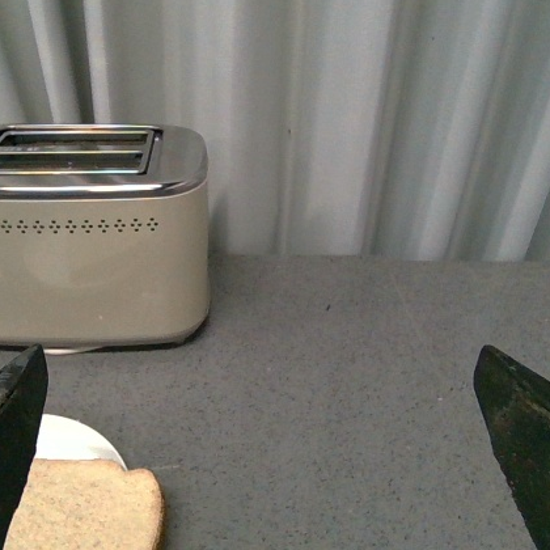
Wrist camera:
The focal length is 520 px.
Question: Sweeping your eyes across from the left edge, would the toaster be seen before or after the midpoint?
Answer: before

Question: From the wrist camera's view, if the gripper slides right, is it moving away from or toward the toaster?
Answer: away from

